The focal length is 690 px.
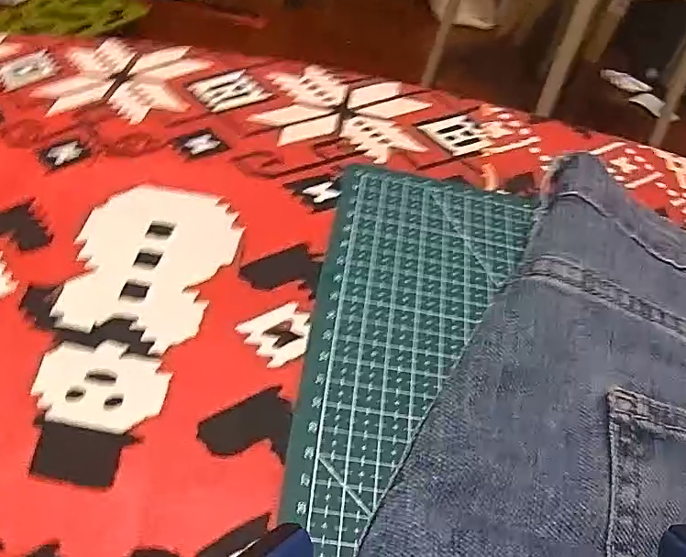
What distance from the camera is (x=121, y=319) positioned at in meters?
0.248

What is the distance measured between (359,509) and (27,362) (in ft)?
0.429

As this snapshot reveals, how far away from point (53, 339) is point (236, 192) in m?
0.107

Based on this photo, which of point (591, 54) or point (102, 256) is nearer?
point (102, 256)

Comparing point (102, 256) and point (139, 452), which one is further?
point (102, 256)

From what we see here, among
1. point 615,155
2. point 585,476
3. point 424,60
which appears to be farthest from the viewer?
point 424,60

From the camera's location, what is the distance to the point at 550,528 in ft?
0.613

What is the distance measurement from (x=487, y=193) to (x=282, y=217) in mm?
102

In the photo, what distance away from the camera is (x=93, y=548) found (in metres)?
0.186

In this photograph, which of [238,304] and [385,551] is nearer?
[385,551]

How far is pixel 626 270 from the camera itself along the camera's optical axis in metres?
0.253

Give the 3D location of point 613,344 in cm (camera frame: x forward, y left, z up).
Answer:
(23.0, -9.6, -2.3)

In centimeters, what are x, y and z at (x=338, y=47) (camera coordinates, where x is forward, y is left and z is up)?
(147.1, 2.6, 51.7)

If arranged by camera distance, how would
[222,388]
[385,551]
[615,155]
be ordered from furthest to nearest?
[615,155], [222,388], [385,551]

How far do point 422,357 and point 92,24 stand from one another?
4.478 ft

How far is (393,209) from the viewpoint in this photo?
30.9 cm

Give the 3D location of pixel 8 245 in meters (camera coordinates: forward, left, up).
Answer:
(0.267, 0.144, 0.018)

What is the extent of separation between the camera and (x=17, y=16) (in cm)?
133.7

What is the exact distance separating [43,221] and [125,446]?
12.0cm

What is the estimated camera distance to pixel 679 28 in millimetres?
1438

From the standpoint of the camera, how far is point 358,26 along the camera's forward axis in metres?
1.562

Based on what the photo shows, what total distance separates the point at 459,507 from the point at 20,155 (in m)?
0.264

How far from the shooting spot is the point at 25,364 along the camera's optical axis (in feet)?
0.749
